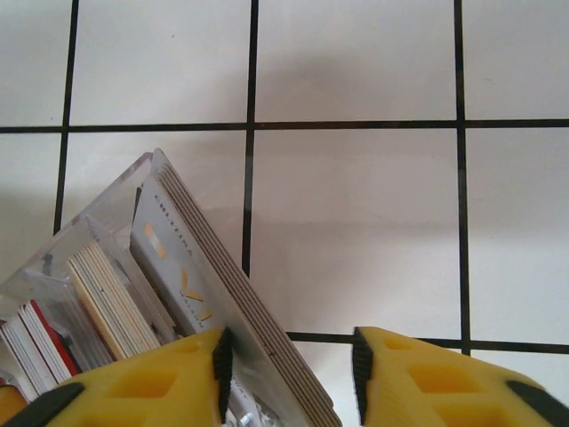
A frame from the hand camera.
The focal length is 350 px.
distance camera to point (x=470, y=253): 6.2 inches
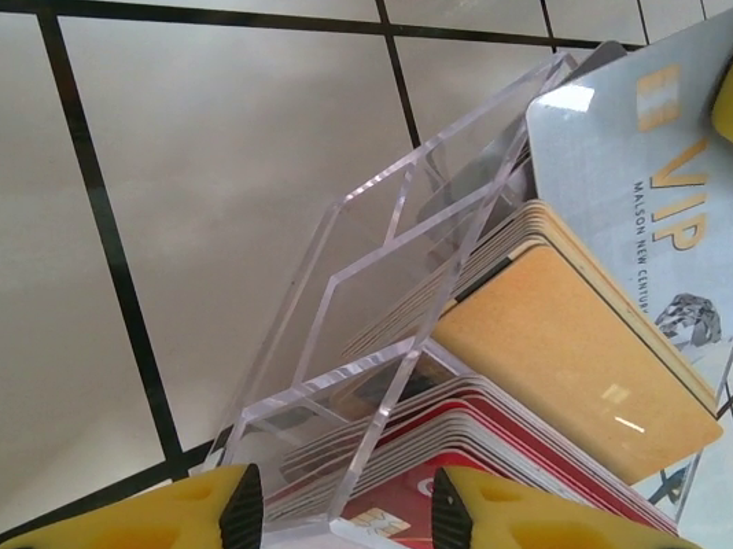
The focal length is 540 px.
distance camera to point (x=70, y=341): 4.1 inches
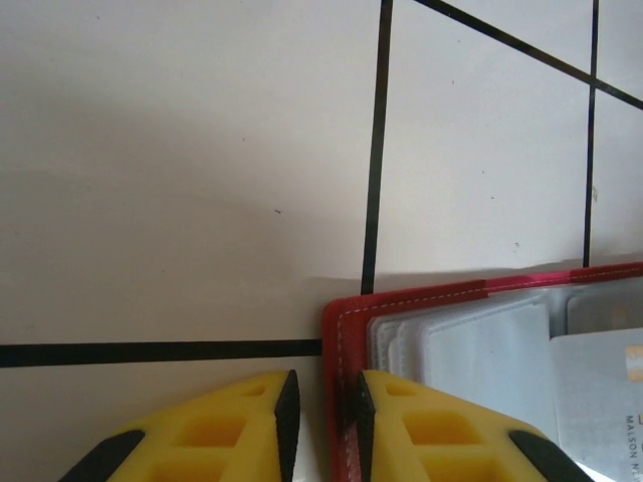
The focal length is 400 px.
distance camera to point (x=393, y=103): 4.3 inches
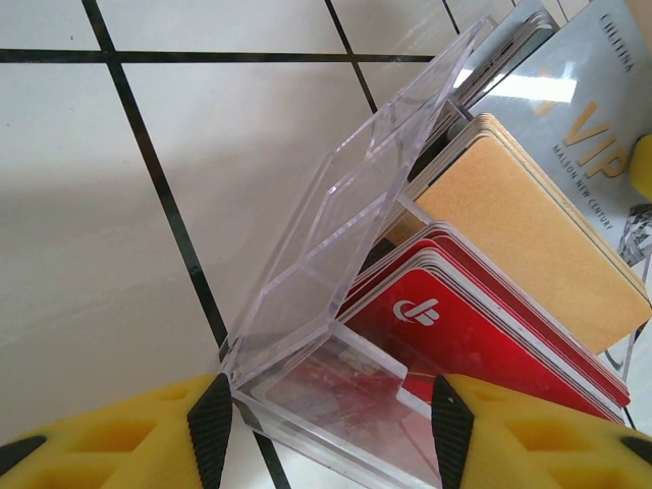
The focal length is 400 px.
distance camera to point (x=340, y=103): 6.5 inches
